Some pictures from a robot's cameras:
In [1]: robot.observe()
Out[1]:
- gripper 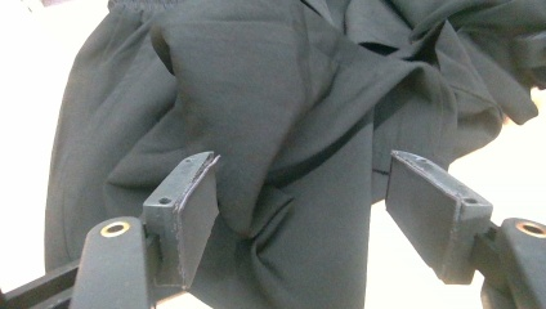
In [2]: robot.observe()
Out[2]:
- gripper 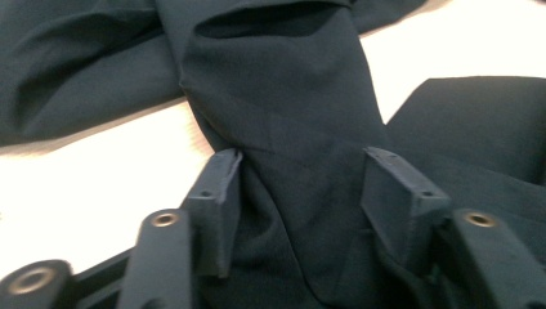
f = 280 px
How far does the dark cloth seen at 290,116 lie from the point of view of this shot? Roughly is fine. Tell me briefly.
The camera is 11cm from the dark cloth seen at 290,116.
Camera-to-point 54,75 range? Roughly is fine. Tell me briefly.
That's 11cm.
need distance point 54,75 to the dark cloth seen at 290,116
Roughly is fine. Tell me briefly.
It comes to 9cm.
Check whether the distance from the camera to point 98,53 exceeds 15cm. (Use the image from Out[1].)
yes
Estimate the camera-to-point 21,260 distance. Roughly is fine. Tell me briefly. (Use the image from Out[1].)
It's 15cm away.
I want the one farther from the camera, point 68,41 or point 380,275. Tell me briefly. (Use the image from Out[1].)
Point 68,41.
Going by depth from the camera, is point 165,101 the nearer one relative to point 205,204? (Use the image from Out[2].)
no
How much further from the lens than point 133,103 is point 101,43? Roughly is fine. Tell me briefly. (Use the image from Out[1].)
3cm behind.
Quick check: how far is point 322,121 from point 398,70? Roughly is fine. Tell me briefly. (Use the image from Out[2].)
7cm
